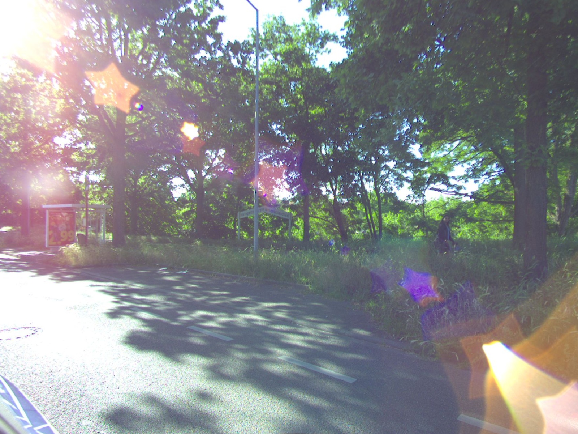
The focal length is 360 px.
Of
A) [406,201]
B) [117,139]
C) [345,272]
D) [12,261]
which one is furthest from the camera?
[406,201]

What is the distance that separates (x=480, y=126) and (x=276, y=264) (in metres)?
6.11

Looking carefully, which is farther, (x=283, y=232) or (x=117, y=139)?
(x=283, y=232)

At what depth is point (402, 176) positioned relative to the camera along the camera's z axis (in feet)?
70.6

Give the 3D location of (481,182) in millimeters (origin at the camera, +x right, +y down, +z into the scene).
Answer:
(10681, -1836, 19688)

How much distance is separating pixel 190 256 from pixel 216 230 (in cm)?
1366

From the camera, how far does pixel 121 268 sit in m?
12.7

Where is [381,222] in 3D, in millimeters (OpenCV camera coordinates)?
(5895, 316, 22746)

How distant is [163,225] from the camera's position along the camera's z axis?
108 ft

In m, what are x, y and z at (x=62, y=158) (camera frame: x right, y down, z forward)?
(-15.23, -3.79, 24.65)

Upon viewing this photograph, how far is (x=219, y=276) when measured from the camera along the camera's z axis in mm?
10266

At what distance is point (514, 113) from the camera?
16.6ft

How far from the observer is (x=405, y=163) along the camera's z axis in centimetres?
2288

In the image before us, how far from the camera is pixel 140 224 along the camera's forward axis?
107 feet

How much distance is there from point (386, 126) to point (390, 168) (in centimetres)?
1851

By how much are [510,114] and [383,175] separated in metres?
16.9

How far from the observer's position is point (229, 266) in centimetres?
1104

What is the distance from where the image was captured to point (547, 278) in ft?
16.5

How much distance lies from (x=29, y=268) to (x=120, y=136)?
19.1 feet

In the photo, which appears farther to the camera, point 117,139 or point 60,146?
point 60,146

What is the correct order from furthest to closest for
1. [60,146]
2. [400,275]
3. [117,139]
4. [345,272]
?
[60,146]
[117,139]
[345,272]
[400,275]

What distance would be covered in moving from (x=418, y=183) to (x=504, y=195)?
6.61 m

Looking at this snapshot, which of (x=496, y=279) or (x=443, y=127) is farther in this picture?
(x=443, y=127)
